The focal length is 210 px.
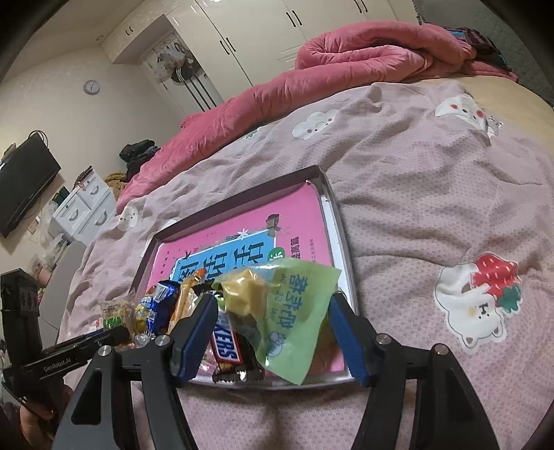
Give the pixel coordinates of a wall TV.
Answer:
[24,187]

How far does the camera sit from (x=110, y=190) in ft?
4.220

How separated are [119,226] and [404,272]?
669 millimetres

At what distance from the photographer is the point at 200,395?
0.491 ft

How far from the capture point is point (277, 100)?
53.9cm

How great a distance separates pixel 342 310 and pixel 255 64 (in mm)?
2615

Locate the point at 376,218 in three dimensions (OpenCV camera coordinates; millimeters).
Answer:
(92, -21, 177)

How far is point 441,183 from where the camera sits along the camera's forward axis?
157 millimetres

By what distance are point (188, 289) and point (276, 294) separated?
12.1cm

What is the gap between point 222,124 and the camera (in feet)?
1.897

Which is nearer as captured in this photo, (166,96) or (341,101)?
(341,101)

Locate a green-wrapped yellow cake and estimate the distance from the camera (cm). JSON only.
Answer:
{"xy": [287, 305], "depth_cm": 13.0}

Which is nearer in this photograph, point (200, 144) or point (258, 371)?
point (258, 371)

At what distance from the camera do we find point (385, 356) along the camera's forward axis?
6.4cm

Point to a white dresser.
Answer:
(86, 211)

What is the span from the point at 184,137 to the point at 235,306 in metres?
0.845

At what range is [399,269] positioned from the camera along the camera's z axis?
14.8 centimetres

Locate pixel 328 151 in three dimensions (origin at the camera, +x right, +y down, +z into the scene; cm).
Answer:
(7.3, -12.2, 26.2)

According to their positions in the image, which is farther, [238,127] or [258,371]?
[238,127]

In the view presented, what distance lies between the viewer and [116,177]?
55.33 inches
